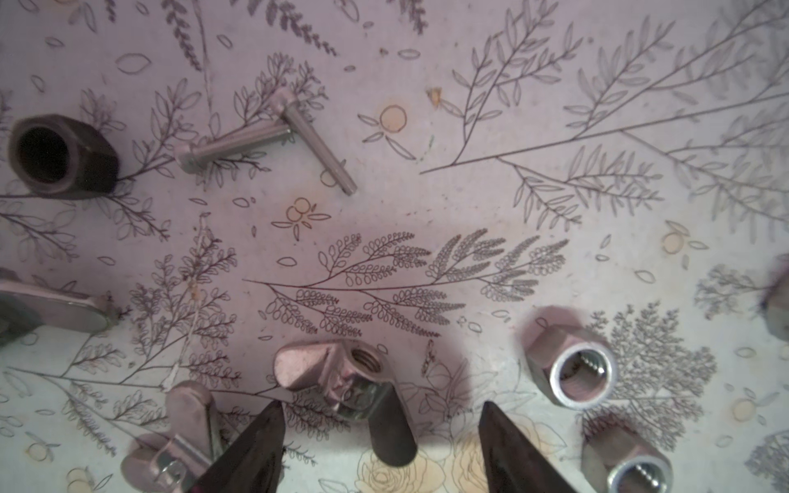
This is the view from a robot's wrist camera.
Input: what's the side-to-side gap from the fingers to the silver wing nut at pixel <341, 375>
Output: 0.6 in left.
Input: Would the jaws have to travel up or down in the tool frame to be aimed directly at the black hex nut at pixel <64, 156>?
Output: Up.
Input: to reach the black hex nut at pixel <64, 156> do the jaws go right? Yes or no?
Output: No
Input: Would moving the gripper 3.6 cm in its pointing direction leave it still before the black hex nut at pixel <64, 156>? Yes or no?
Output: No
